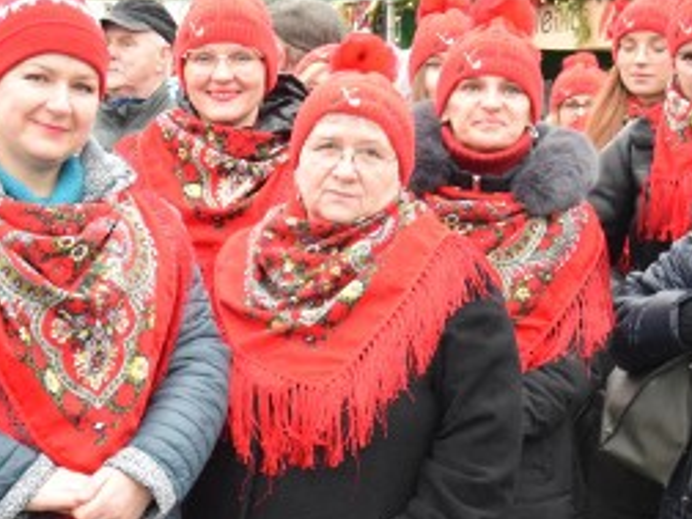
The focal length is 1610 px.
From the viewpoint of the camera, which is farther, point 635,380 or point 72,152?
point 635,380

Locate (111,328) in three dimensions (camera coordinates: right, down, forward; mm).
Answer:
(-442, 129, 3025)

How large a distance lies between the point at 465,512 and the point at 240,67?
1588mm

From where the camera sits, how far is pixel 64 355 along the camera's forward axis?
9.71 ft

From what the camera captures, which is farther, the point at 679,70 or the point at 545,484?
the point at 679,70

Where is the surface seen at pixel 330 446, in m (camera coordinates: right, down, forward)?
(-0.03, 0.36, 3.10)

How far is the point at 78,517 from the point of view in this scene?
112 inches

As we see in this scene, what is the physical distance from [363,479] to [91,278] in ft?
2.15

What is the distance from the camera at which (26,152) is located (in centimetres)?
305

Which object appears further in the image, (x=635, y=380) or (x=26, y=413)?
(x=635, y=380)

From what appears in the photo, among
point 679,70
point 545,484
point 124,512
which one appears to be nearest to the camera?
point 124,512

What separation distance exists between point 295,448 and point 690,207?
194 cm

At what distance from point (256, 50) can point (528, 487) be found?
53.4 inches

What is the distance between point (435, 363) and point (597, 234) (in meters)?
0.92

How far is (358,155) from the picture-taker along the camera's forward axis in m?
3.22

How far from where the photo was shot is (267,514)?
3144 millimetres

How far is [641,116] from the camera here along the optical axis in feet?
17.5

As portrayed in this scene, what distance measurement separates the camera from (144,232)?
316 centimetres

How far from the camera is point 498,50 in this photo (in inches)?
150

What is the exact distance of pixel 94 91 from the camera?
313cm

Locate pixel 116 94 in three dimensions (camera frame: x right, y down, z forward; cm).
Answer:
(-70, -50, 494)

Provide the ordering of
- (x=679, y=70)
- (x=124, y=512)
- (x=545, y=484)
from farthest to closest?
(x=679, y=70)
(x=545, y=484)
(x=124, y=512)

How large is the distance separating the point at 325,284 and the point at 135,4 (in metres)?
2.20
